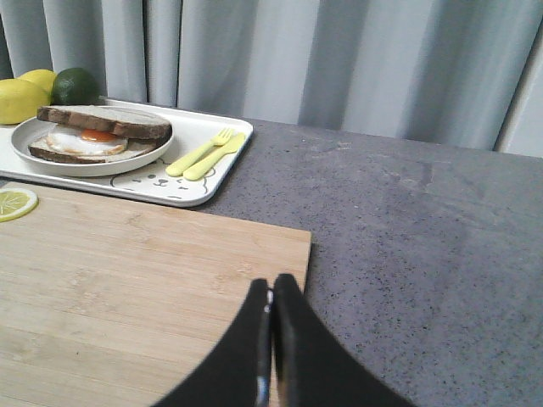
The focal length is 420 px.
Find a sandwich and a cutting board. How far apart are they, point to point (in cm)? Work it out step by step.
Sandwich: at (89, 135), depth ≈ 53.1 cm
Cutting board: at (121, 290), depth ≈ 32.6 cm
Offset across the image ≈ 18.6 cm
Depth offset = 53.1 − 32.6 = 20.5 cm
Distance = √(offset across the image² + depth offset²) = √(18.6² + 20.5²) = 27.7 cm
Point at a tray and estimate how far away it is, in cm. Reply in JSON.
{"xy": [148, 184], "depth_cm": 50.0}
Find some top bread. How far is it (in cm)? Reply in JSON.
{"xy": [123, 123], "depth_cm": 51.5}
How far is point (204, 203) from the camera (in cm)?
47.9
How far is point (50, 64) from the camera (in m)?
0.812
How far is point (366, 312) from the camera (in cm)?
35.0
